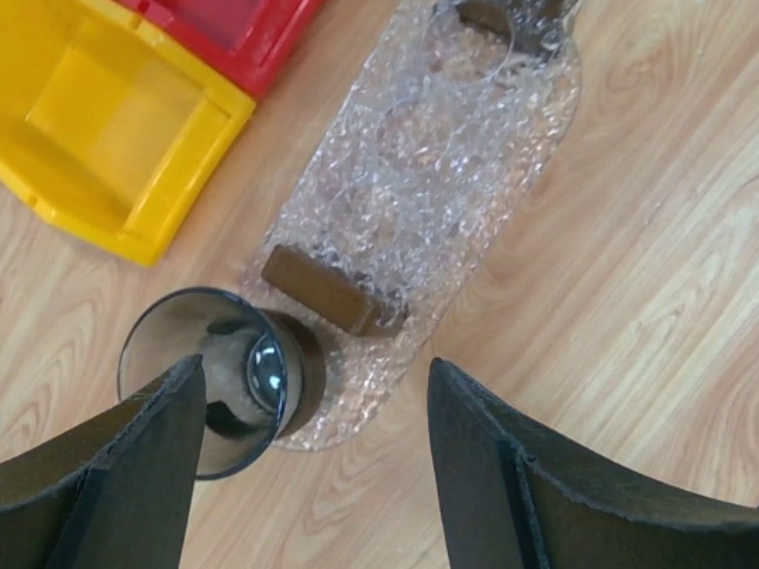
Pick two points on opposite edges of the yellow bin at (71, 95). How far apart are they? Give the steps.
Actual size: about 12.0 cm
Edge pixels: (18, 196), (133, 12)
Size in pixels = sqrt((133 - 18)^2 + (196 - 12)^2) = 217 px
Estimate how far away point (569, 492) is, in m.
0.07
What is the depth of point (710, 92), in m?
0.30
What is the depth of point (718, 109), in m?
0.30
